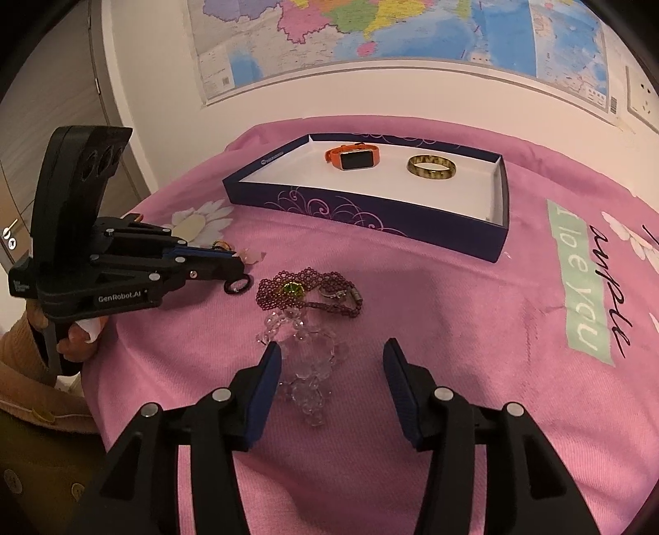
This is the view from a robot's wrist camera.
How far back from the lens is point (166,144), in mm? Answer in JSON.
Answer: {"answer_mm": 774}
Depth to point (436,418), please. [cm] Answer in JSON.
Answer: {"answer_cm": 6.8}
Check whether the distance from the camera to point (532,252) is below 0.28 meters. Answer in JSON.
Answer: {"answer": true}
